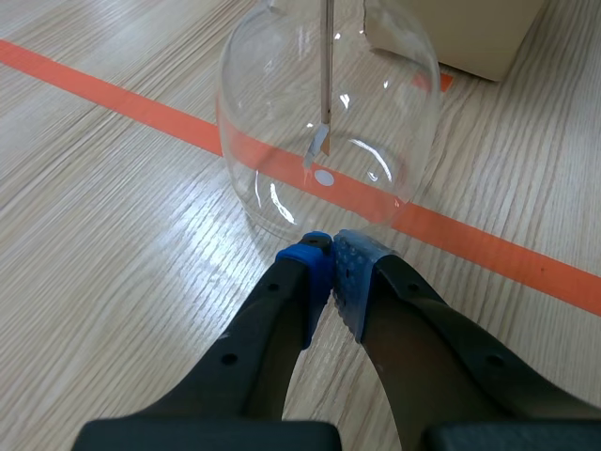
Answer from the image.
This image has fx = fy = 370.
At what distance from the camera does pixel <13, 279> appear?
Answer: 17.9 centimetres
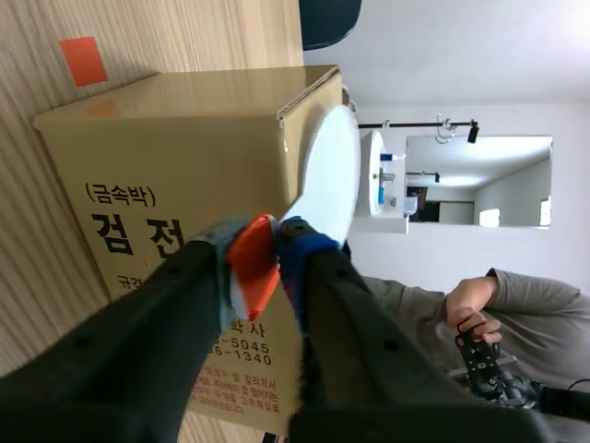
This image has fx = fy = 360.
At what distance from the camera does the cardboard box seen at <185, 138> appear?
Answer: 12.1 centimetres
